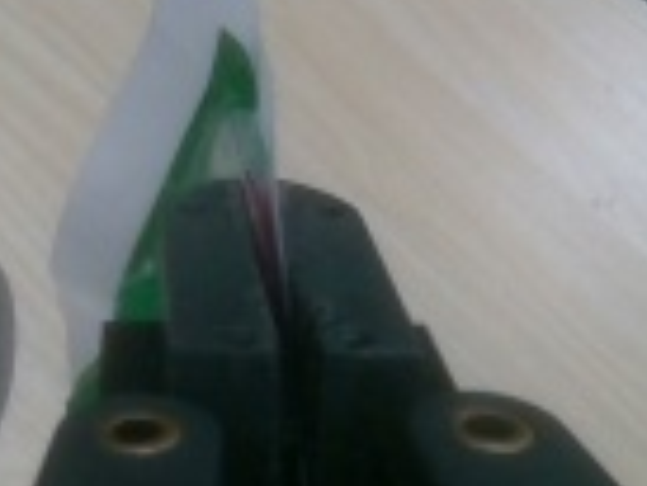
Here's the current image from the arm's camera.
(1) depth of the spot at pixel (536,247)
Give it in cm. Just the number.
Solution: 36.9
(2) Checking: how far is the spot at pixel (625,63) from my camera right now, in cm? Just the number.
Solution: 43.6
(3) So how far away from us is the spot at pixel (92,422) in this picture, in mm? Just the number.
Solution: 70
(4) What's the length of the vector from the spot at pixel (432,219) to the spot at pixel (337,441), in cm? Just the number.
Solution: 28.5
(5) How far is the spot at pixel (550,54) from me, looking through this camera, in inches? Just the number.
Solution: 16.7
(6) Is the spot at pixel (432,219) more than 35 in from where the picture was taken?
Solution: Nope
